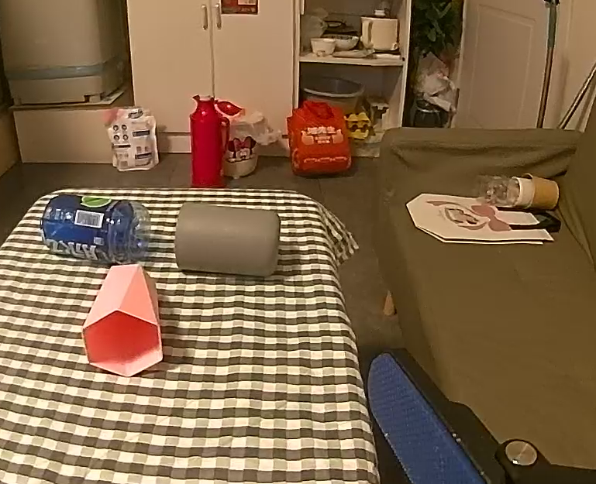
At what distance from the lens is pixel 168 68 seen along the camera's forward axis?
185.7 centimetres

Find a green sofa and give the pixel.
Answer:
(584, 309)

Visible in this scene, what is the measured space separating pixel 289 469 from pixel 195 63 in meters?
1.829

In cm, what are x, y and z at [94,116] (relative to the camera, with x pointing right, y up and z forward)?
(-84.5, 53.2, 183.1)

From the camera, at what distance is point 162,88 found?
1902 mm

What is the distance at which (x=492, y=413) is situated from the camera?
61.7 cm

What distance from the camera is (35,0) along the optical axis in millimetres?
1538

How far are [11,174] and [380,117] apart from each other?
1695 mm

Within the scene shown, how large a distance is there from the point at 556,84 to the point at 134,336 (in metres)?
1.471

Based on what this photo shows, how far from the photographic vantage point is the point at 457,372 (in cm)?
68.4

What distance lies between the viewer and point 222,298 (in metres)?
0.473

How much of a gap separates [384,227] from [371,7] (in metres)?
1.321

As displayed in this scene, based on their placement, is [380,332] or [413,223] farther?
[380,332]

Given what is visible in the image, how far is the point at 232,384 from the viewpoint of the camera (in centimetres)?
37.9

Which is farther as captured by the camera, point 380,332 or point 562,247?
point 380,332

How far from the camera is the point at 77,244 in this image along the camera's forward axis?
1.553 ft

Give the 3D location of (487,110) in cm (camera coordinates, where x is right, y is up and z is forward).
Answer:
(82.7, 52.6, 186.9)

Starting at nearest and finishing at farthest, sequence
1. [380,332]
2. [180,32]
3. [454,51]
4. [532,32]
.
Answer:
[380,332], [532,32], [180,32], [454,51]
